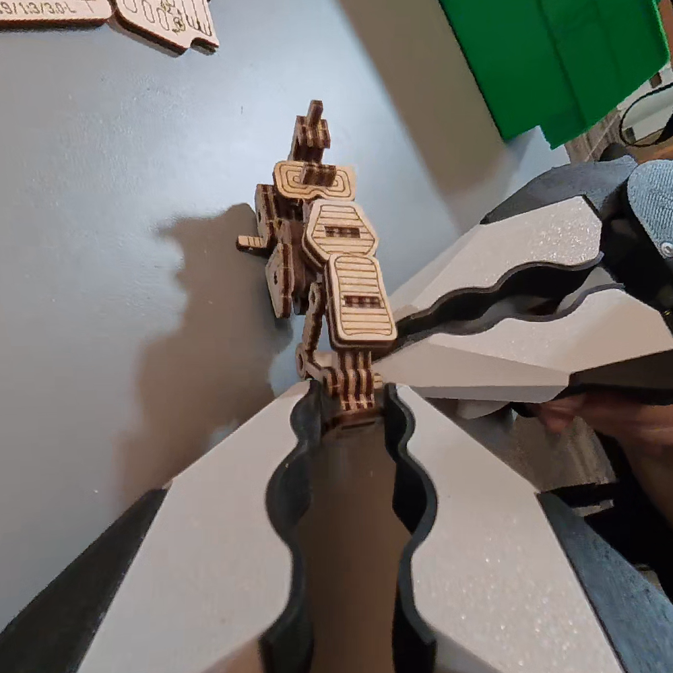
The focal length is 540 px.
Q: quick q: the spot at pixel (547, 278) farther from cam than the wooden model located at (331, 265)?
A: Yes
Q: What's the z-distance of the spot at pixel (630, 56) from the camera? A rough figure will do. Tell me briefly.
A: Looks like 34 cm.
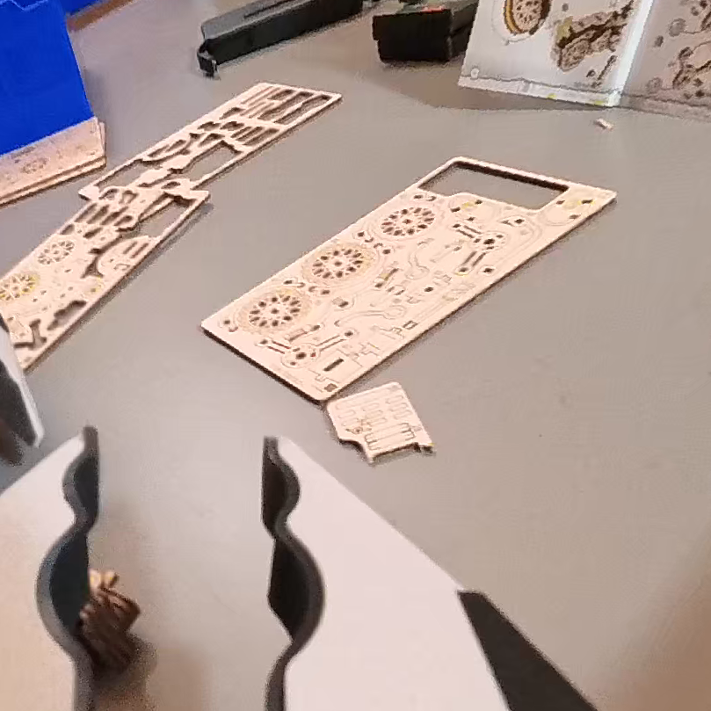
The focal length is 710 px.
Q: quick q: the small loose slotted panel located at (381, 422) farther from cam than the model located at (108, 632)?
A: Yes
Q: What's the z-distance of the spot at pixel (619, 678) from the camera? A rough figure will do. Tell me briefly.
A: Looks like 18 cm.
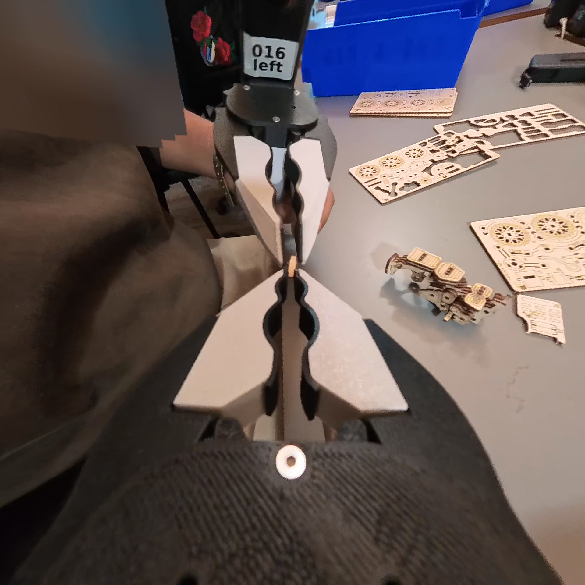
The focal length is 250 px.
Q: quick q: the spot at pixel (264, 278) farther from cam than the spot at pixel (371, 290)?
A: Yes
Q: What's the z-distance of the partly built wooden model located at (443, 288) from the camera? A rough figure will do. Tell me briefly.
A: Looks like 19 cm.
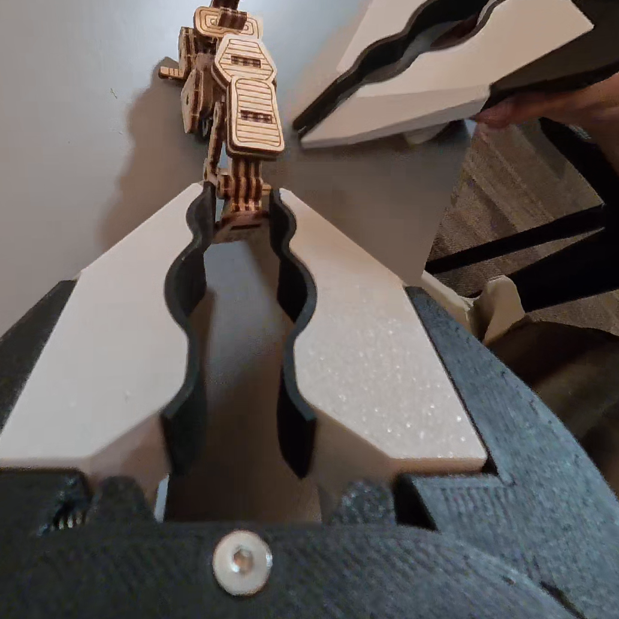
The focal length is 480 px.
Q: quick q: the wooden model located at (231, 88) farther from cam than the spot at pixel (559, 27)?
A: No
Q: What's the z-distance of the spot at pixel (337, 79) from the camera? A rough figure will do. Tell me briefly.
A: Looks like 16 cm.
